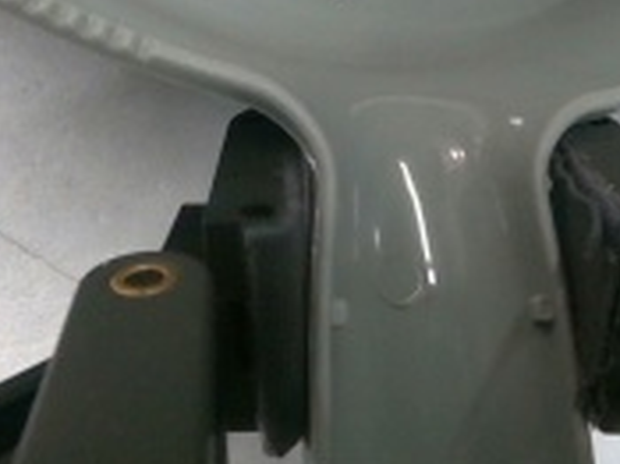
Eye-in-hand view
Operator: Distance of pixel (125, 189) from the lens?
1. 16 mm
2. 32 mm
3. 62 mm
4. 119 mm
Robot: 4.
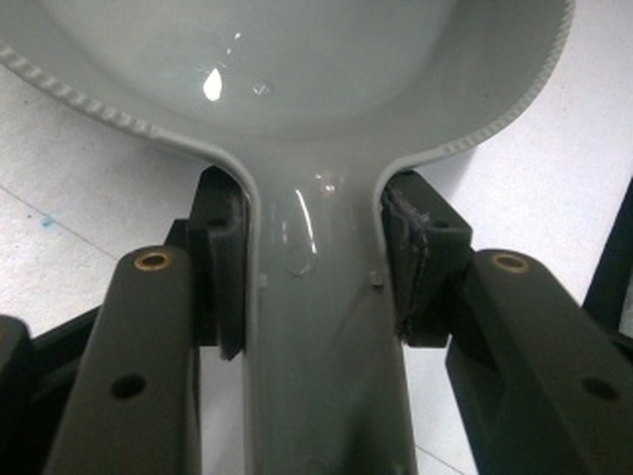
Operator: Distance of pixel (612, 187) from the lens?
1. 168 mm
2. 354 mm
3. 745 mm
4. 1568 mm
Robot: 1.
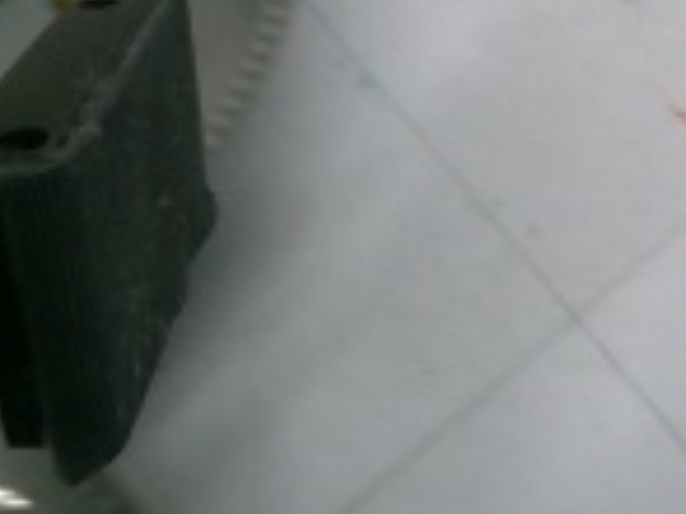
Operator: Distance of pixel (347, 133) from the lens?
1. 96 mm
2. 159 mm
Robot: 2.
